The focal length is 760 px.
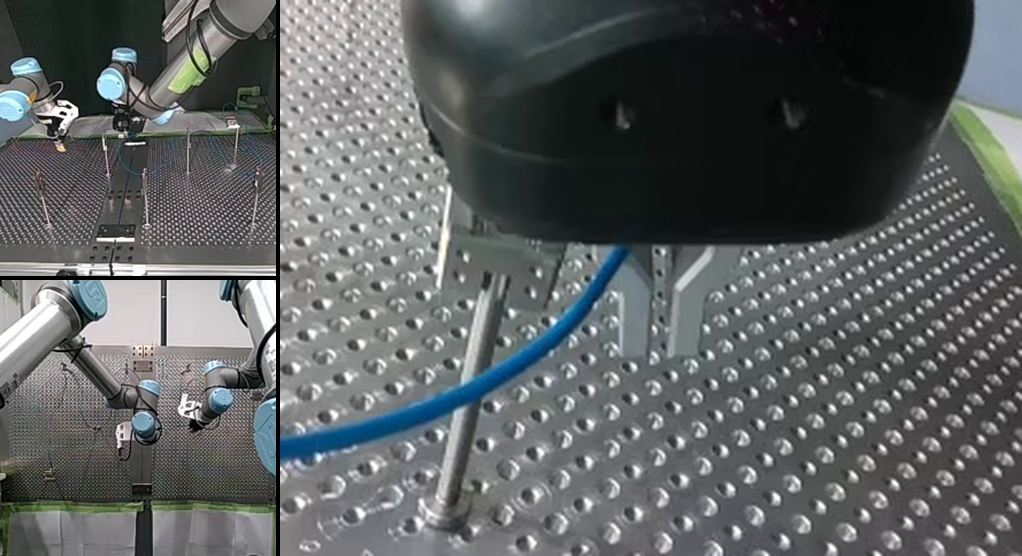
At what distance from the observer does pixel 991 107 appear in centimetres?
87.0

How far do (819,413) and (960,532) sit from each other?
0.076 metres

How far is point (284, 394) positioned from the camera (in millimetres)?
285

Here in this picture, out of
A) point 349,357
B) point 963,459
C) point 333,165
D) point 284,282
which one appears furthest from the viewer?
point 333,165

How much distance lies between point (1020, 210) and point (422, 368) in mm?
522

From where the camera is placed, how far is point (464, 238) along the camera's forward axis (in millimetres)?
191

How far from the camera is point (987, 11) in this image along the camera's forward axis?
2.811 ft

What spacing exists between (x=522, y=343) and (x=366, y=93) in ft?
0.763

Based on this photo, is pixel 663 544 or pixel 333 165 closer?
pixel 663 544

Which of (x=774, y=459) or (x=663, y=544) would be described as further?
(x=774, y=459)

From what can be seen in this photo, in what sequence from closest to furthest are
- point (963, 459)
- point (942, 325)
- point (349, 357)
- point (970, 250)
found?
point (349, 357)
point (963, 459)
point (942, 325)
point (970, 250)

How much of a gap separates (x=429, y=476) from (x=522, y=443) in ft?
0.130

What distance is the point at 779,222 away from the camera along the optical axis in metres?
0.093

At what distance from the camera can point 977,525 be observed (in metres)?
0.346

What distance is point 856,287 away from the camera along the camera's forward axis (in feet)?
1.551

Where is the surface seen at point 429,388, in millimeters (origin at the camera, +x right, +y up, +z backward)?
(-91, -46, -309)

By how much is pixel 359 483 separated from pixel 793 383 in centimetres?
21.2

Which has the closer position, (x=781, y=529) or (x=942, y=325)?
(x=781, y=529)

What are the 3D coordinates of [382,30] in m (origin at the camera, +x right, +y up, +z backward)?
(-0.199, 0.182, -0.557)

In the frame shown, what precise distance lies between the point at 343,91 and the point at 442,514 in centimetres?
31.5

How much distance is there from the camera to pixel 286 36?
1.665 feet

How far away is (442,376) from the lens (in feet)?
1.037

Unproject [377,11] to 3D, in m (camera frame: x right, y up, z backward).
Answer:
(-0.211, 0.205, -0.582)
